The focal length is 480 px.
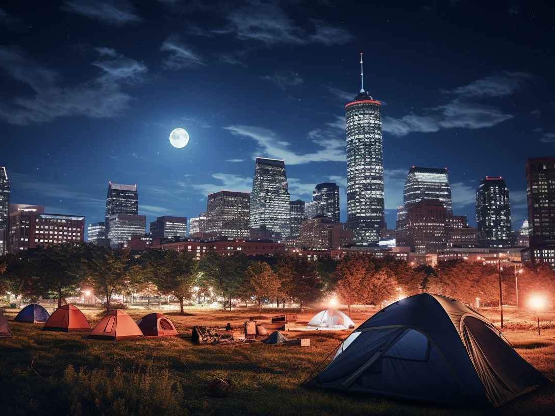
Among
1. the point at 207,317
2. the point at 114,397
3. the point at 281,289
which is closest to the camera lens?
the point at 114,397

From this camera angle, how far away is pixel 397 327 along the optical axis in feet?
50.0

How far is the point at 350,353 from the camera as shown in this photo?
1572 cm

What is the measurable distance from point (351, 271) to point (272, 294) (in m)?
10.8

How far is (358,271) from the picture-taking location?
6121cm

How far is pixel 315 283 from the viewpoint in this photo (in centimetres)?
6862

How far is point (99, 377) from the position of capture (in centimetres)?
1358

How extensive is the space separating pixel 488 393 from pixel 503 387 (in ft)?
4.02

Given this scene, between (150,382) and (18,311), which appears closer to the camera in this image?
(150,382)

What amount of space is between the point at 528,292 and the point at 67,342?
230 ft

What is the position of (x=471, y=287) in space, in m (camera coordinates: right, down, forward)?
(29.65, 12.15, 73.93)

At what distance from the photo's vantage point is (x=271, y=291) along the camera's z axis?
63.3m

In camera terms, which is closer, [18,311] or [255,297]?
[18,311]

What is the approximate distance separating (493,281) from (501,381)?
6725cm

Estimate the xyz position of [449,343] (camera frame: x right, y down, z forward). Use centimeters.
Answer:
(524, 413, 1472)

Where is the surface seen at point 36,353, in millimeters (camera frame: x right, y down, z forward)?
(-10947, 6602, 21981)

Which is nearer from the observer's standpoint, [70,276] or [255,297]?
[70,276]

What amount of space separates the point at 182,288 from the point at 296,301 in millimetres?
20833

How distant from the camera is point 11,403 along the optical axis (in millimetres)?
11459

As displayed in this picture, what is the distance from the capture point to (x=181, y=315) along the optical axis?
55.0m

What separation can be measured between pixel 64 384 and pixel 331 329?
2932cm

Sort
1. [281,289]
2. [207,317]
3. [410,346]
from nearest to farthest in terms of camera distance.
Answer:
[410,346], [207,317], [281,289]

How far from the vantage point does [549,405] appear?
1377 centimetres
